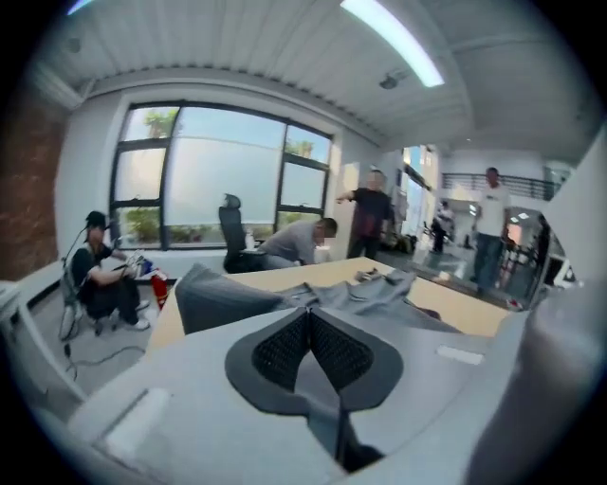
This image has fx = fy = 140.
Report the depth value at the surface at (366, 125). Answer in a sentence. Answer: From the viewpoint of this photo, the surface at (366, 125) is 2203 millimetres away.
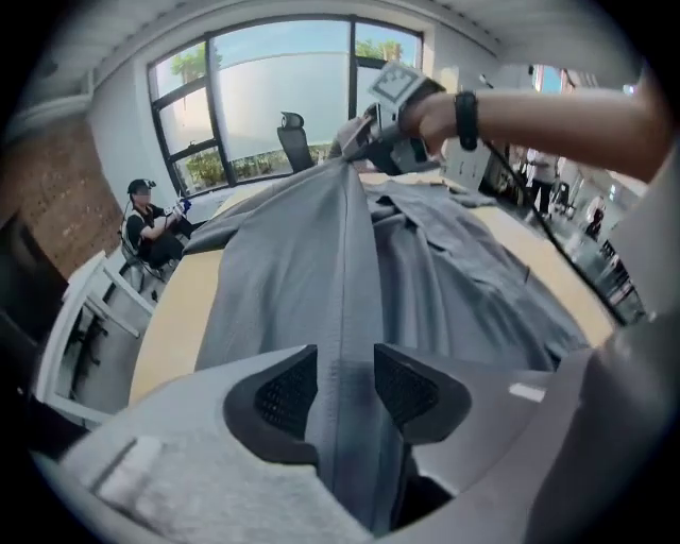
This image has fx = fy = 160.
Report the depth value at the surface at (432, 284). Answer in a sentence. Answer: From the viewpoint of this photo, the surface at (432, 284) is 186 millimetres away.
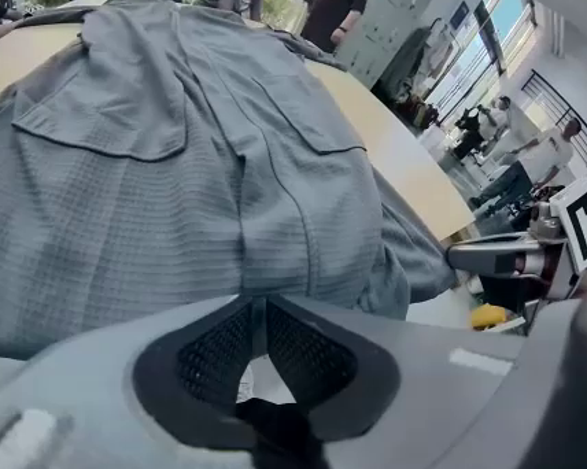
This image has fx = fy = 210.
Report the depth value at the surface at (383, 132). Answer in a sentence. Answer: From the viewpoint of this photo, the surface at (383, 132) is 385 millimetres away.
